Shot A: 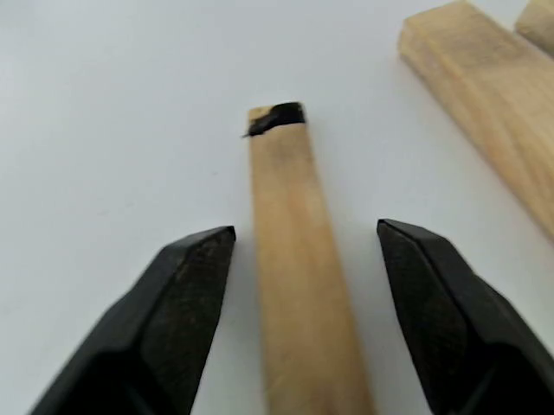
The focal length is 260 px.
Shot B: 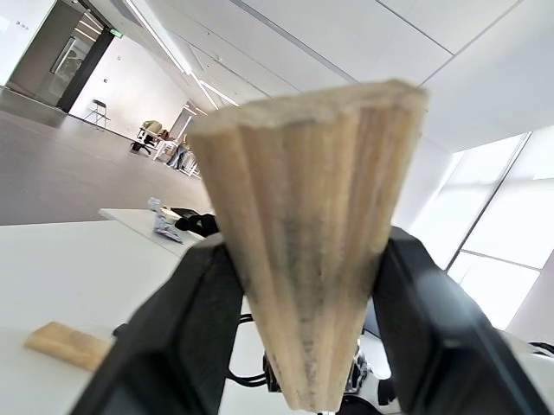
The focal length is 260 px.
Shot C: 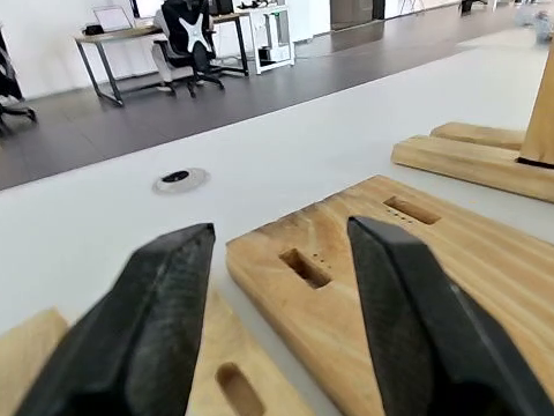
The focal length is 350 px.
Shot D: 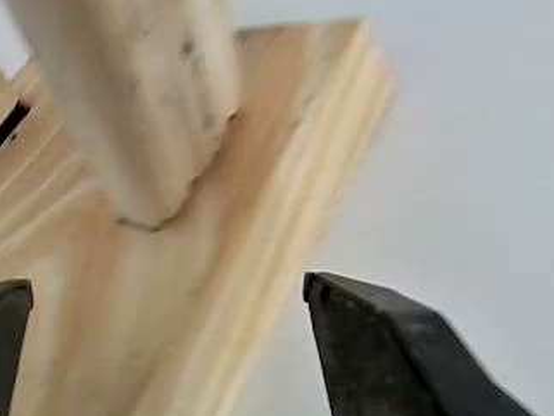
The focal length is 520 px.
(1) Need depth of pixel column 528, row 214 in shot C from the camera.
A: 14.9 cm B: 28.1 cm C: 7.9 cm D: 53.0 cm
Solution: B: 28.1 cm
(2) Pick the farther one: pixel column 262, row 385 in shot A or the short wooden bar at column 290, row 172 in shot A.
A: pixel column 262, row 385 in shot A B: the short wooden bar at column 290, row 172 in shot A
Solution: B: the short wooden bar at column 290, row 172 in shot A
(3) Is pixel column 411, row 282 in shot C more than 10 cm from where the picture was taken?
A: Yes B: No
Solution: B: No
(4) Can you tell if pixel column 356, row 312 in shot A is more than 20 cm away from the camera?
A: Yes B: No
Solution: B: No
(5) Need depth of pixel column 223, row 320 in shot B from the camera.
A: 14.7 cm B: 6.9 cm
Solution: B: 6.9 cm
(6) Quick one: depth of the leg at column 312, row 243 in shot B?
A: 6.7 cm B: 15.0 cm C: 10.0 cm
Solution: A: 6.7 cm
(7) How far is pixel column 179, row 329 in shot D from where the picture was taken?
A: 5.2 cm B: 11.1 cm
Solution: B: 11.1 cm
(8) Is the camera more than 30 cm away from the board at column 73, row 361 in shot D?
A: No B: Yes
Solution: A: No
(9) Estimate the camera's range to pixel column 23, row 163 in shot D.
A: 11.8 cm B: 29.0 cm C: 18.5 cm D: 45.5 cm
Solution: C: 18.5 cm
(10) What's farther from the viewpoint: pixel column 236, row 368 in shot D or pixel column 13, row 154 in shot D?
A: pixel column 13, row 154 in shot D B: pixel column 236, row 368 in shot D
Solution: A: pixel column 13, row 154 in shot D
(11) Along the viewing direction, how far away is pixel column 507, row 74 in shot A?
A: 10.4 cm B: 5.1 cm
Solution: A: 10.4 cm
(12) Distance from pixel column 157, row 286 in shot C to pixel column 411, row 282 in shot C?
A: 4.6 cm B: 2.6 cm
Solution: A: 4.6 cm
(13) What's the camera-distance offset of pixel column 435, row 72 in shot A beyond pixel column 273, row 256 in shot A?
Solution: 3.3 cm
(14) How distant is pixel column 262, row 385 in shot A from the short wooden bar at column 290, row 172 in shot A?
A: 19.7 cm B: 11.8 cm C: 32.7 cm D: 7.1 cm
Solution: D: 7.1 cm
